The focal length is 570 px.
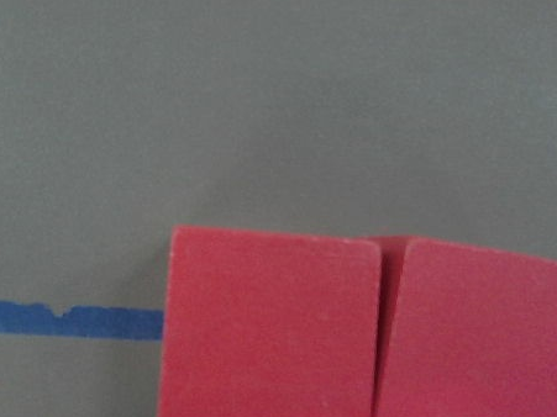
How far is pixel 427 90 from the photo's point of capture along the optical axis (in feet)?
0.65

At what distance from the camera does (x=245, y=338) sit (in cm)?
13.5

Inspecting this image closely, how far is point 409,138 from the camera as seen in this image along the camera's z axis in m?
0.20

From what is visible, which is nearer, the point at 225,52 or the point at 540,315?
the point at 540,315

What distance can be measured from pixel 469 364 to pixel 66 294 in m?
0.12

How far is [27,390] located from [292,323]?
0.09m

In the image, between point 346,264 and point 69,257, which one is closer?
point 346,264

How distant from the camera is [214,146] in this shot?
186 millimetres

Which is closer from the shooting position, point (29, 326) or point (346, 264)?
point (346, 264)

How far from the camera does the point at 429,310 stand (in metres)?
0.14

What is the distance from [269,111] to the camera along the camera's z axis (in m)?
0.19

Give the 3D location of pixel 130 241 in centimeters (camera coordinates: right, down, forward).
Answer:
(-4.7, 1.0, 18.0)

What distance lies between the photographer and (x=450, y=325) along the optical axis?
141mm

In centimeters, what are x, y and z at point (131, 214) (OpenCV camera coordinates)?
(-4.7, 0.2, 18.0)

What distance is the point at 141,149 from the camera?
7.17 inches

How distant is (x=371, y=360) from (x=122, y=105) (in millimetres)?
109

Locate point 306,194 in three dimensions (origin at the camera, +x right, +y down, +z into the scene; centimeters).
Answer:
(0.9, -0.5, 18.9)

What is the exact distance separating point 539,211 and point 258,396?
12.3 cm

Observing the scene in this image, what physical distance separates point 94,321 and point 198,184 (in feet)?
0.18

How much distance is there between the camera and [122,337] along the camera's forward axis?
17.7cm
